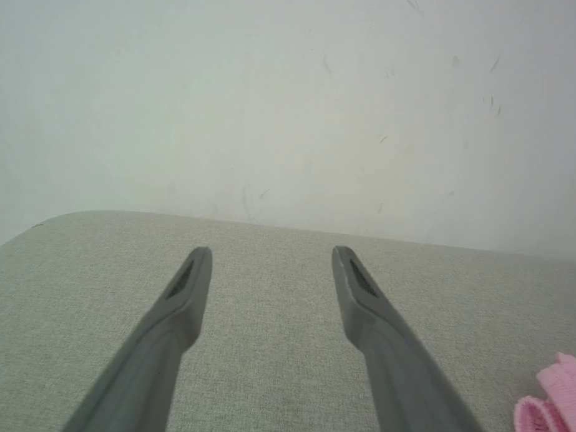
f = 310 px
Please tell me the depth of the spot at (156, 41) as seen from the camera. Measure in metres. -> 0.464 m.
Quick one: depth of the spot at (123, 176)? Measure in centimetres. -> 57.1 cm.
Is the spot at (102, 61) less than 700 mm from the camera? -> Yes.
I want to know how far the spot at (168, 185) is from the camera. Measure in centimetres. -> 57.8 cm.
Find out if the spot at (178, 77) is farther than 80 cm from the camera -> No.
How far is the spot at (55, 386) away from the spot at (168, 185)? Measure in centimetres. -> 42.3 cm.
